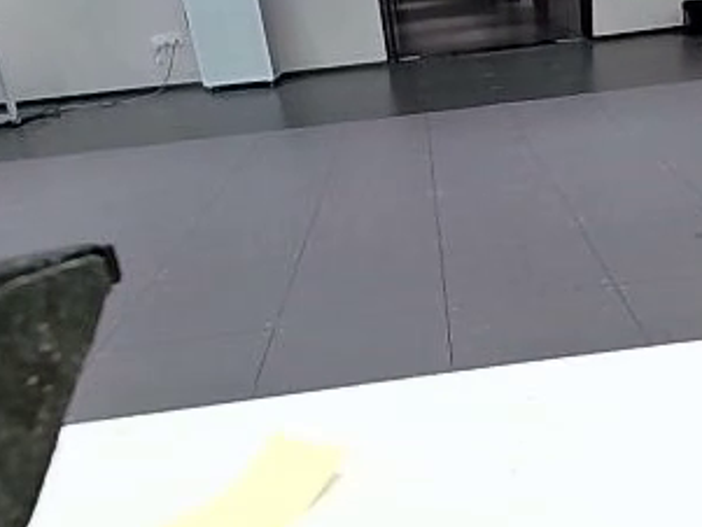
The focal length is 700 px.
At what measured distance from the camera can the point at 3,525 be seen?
85 millimetres

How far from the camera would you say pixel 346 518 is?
1.120 feet

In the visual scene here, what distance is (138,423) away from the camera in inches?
17.76

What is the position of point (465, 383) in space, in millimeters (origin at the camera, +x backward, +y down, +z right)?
(-417, 71, 68)

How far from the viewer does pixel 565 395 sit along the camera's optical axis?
0.39 meters

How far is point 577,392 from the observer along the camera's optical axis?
1.270 ft

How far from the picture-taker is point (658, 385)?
0.38 m

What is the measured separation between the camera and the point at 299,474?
1.229 ft

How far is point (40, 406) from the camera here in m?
0.09

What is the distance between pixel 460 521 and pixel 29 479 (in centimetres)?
26.5

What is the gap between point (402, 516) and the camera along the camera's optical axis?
13.17 inches

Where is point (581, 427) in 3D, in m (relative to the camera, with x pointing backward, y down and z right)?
(-0.360, 0.087, 0.121)

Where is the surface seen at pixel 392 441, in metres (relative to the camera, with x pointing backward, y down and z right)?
(-0.385, 0.095, 0.023)
